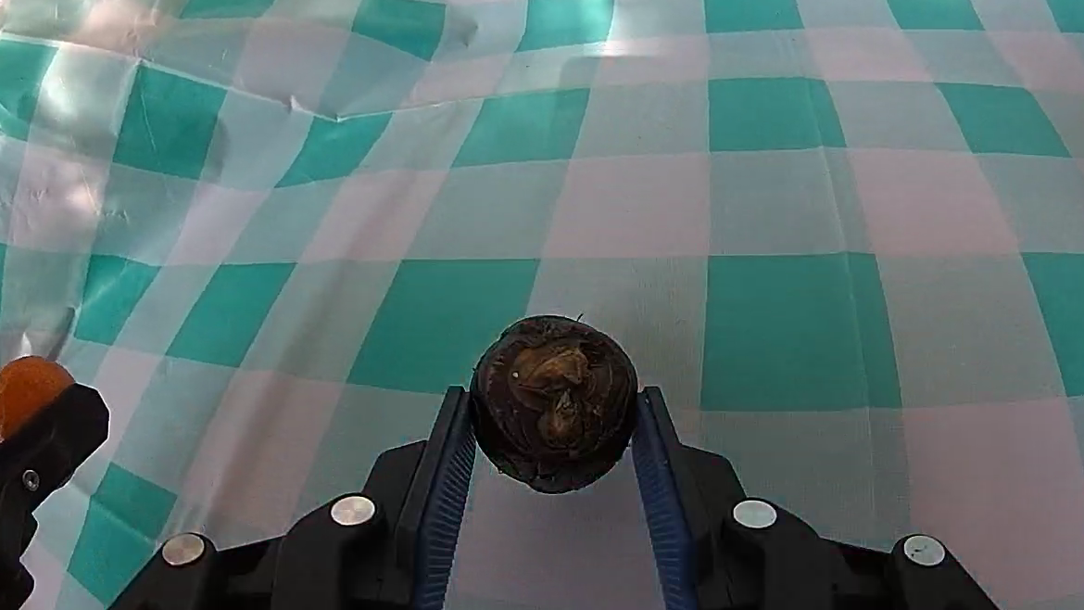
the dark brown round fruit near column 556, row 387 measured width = 3 cm
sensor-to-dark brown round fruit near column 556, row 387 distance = 11 cm
